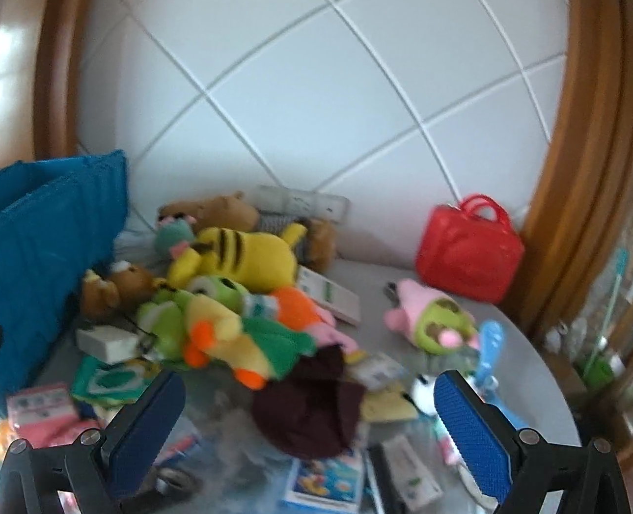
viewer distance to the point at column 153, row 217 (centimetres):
86
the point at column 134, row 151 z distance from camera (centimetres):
75
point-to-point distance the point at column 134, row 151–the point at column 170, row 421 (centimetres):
91
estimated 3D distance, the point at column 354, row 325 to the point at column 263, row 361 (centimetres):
30
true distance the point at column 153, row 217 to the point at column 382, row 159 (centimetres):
72
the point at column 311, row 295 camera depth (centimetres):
63
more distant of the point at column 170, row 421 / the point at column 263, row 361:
point at column 263, row 361
